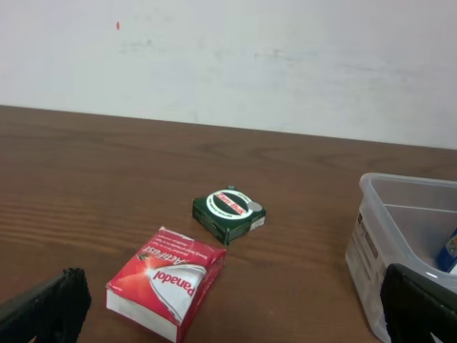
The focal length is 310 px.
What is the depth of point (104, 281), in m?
0.288
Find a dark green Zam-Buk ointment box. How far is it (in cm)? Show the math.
Location: (228, 213)
Edge pixels: (210, 231), (244, 194)
Size in the image = sqrt((244 - 210)^2 + (231 - 194)^2) = 50 px
Real size ≈ 6.1 cm
Depth = focal length * real size / size in the image = 310 * 6.1 / 50 = 37.8 cm
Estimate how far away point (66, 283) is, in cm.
8.3
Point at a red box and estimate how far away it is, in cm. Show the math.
Location: (159, 287)
Edge pixels: (140, 323), (185, 236)
Size in the image = sqrt((185 - 140)^2 + (323 - 236)^2) = 98 px
Real size ≈ 8.2 cm
Depth = focal length * real size / size in the image = 310 * 8.2 / 98 = 25.9 cm
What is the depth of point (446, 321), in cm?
6.3
